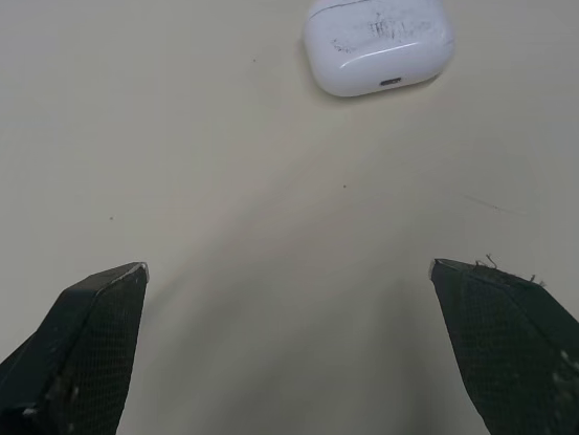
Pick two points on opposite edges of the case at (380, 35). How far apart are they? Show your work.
Real span ≈ 4.8 cm
Edge pixels: (306, 51), (450, 22)
Span in pixels = sqrt((450 - 306)^2 + (51 - 22)^2) = 147 px
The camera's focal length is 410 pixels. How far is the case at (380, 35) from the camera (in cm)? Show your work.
Depth = focal length * real span / span in pixels = 410 * 4.8 / 147 = 13.4 cm
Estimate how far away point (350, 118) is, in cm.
14.8
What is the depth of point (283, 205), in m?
0.14
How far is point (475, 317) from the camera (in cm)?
8.2
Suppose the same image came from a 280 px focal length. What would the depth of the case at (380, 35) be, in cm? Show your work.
Depth = focal length * real span / span in pixels = 280 * 4.8 / 147 = 9.1 cm
